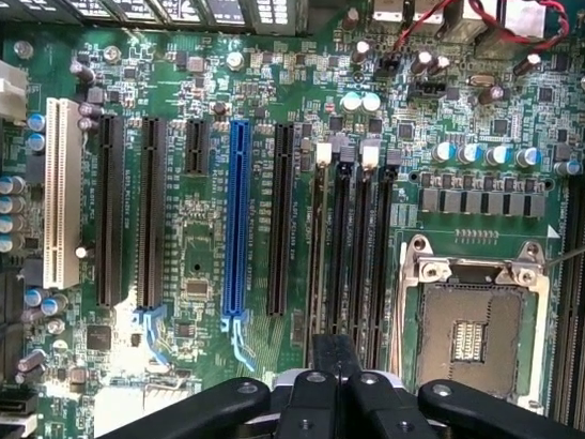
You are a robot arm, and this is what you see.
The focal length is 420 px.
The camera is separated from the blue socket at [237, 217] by 0.19 metres.
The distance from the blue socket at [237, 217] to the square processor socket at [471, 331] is 0.13 metres.
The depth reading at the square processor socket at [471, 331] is 0.20 metres.
